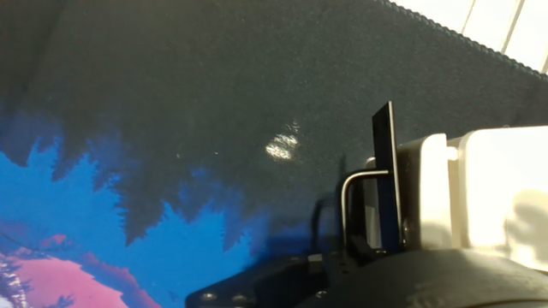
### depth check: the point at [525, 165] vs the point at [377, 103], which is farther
The point at [377, 103]

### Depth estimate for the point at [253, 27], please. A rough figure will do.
Approx. 37 cm

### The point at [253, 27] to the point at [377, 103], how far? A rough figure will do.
Approx. 14 cm

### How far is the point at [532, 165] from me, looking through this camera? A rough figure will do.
Approx. 18 cm

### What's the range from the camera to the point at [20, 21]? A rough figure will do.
Approx. 37 cm

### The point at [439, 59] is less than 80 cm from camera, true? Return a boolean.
True

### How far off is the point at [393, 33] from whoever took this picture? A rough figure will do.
Approx. 37 cm

